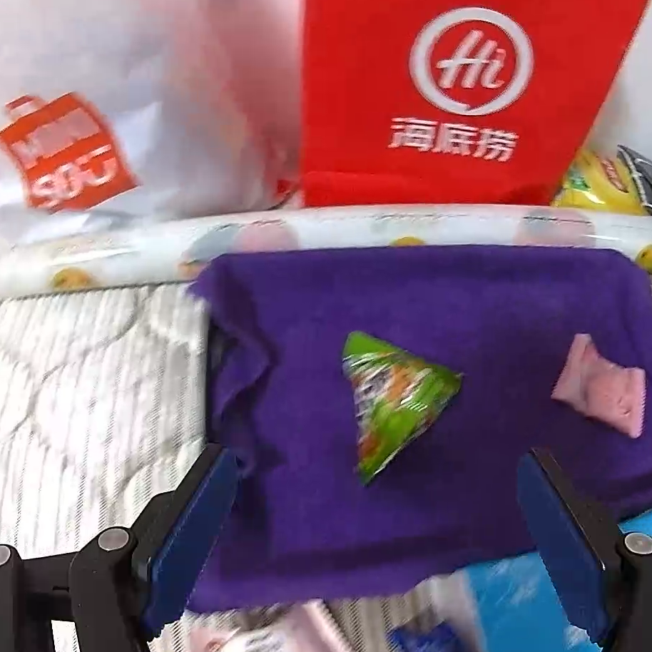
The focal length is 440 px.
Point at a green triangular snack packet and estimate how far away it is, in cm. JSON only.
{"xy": [394, 404], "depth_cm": 21.9}
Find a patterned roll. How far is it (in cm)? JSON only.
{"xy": [297, 240], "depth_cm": 28.6}
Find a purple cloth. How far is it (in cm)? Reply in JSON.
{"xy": [440, 350], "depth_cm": 29.4}
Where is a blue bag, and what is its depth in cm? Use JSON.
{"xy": [525, 628], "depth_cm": 14.7}
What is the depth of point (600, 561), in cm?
6.6
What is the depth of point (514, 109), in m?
0.285
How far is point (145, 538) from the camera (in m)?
0.070
